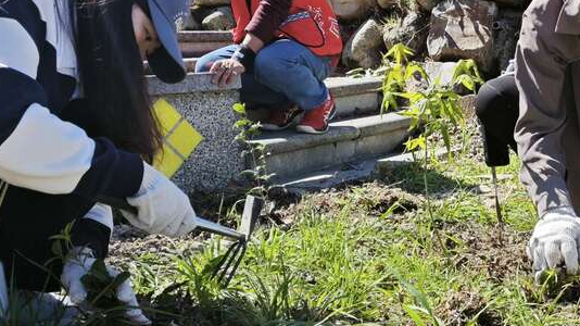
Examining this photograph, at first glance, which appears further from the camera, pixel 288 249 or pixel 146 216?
pixel 288 249

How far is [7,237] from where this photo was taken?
182 cm

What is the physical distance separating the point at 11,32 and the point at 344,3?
13.5ft

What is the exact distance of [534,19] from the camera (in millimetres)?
2199

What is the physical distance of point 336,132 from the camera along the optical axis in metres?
3.80

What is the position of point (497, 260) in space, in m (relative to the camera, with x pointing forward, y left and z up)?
(2.27, -0.57, -0.26)

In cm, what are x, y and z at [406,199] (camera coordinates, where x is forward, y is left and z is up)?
(288, -40, -13)

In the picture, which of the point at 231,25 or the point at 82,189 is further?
the point at 231,25

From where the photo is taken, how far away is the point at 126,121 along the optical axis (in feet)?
6.03

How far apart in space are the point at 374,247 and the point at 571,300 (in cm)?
57

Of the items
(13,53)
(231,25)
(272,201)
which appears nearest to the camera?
(13,53)

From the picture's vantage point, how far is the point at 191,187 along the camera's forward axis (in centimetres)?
314

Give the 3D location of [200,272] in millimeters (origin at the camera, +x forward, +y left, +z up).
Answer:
(2059, 214, -262)

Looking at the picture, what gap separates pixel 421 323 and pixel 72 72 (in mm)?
897

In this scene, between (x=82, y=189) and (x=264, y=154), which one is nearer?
(x=82, y=189)

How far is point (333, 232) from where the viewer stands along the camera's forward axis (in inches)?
97.2

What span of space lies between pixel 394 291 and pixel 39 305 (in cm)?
82

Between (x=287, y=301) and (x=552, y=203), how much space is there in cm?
71

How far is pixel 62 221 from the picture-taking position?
6.07 ft

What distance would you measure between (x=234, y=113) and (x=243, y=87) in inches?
19.0

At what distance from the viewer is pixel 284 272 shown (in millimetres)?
2151

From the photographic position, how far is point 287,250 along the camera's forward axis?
233 cm

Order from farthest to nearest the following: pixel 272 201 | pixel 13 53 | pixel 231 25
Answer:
pixel 231 25, pixel 272 201, pixel 13 53
